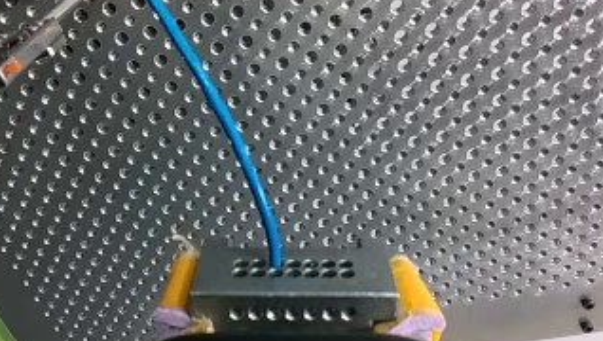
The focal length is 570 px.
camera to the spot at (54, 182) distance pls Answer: 17.7 in
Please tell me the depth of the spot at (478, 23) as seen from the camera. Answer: 14.8 in
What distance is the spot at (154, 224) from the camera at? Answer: 18.3 in
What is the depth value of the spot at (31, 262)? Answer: 19.2 in
